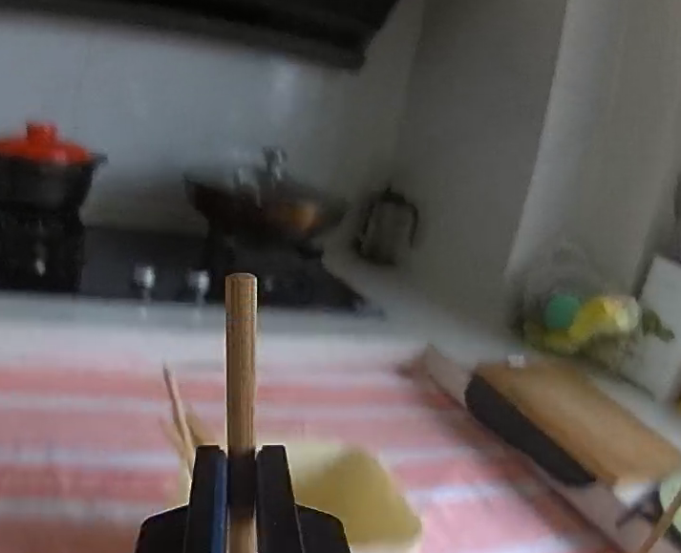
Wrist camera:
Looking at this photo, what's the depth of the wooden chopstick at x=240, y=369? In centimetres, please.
13.6 cm

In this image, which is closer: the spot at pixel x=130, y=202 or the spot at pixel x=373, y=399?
the spot at pixel x=373, y=399

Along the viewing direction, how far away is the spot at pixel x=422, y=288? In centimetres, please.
129.4 cm

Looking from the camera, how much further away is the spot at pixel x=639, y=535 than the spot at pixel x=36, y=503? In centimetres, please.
13.3 cm

